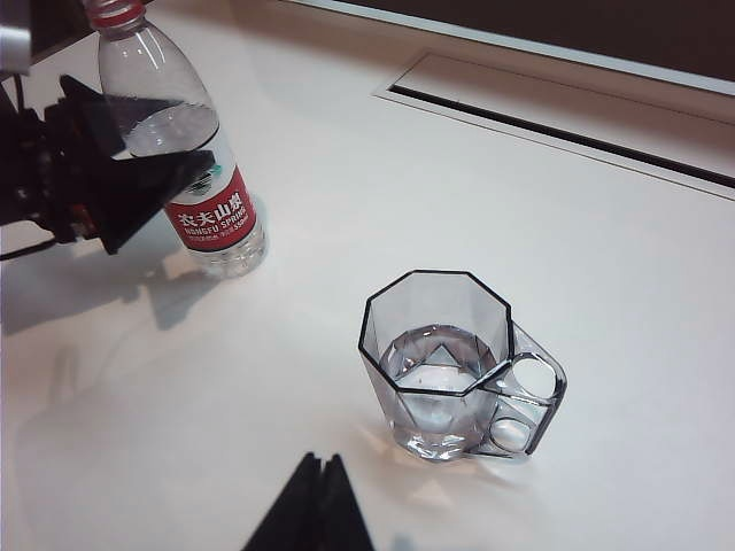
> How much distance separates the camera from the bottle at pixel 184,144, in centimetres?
The z-distance from the camera to the bottle at pixel 184,144 is 34.5 cm.
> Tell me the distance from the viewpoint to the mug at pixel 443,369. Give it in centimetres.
The mug at pixel 443,369 is at a depth of 34.8 cm.
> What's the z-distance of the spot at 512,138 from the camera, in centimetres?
In camera coordinates, the spot at 512,138 has a depth of 53.2 cm.
